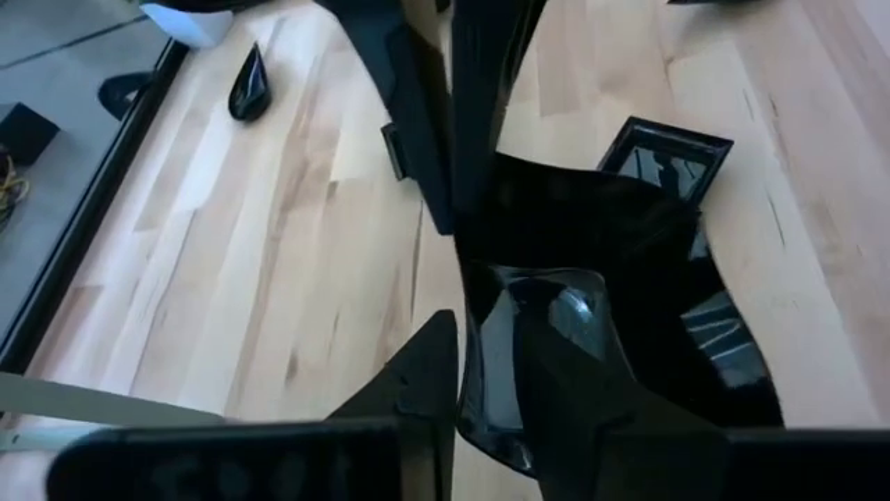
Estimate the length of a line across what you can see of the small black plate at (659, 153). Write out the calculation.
Actual size ≈ 5.8 cm
Edges: (618, 138), (714, 173)
Size in the image = √((714 − 618)² + (173 − 138)²) = 102 px
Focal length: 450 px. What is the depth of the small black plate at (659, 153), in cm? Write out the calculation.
Depth = focal length × actual size / size in the image = 450 × 5.8 / 102 = 25.6 cm
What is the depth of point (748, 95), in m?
0.280
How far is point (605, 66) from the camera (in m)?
0.331
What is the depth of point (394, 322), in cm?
28.8
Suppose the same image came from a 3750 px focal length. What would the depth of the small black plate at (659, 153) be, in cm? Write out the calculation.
Depth = focal length × actual size / size in the image = 3750 × 5.8 / 102 = 213.2 cm
